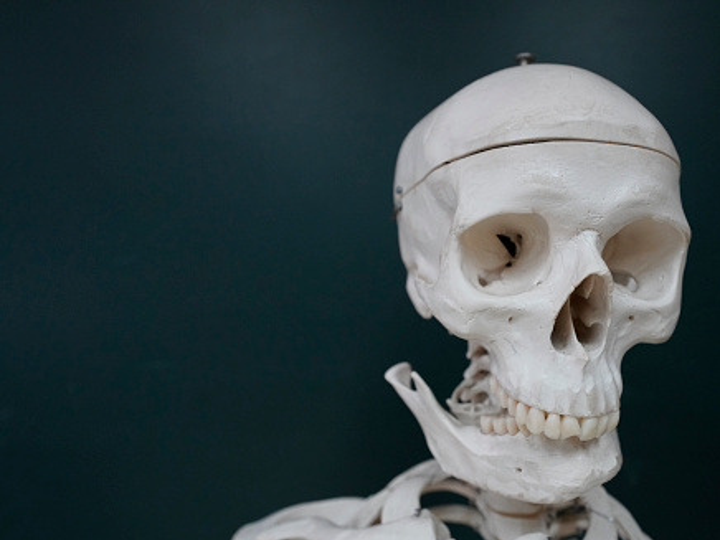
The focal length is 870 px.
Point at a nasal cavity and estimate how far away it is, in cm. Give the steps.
Position in the image: (582, 316)
Edge pixels: (562, 349), (601, 276)
Size in pixels = √((601 - 562)² + (349 - 276)²) = 83 px
True size ≈ 4.1 cm
Depth = focal length · true size / size in pixels = 870 · 4.1 / 83 = 43.0 cm
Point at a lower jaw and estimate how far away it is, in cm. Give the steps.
Position in the image: (507, 453)
Edge pixels: (385, 377), (603, 483)
Size in pixels = √((603 - 385)² + (483 - 377)²) = 242 px
True size ≈ 11.8 cm
Depth = focal length · true size / size in pixels = 870 · 11.8 / 242 = 42.4 cm
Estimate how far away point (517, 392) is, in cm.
41.5
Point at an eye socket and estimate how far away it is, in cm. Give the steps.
Position in the image: (504, 251)
Edge pixels: (464, 273), (547, 228)
Size in pixels = √((547 - 464)² + (273 - 228)²) = 94 px
True size ≈ 4.8 cm
Depth = focal length · true size / size in pixels = 870 · 4.8 / 94 = 44.4 cm
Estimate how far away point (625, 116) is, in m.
0.418
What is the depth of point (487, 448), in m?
0.433
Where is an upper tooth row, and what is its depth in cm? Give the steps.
Position in the image: (544, 420)
Edge pixels: (483, 416), (615, 428)
Size in pixels = √((615 - 483)² + (428 - 416)²) = 133 px
True size ≈ 6.2 cm
Depth = focal length · true size / size in pixels = 870 · 6.2 / 133 = 40.6 cm
